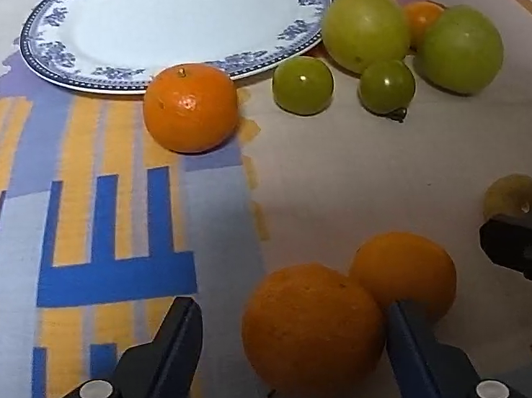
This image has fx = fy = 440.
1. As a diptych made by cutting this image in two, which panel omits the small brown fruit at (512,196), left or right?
left
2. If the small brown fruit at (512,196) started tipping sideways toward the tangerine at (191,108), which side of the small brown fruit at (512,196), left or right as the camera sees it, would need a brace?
left
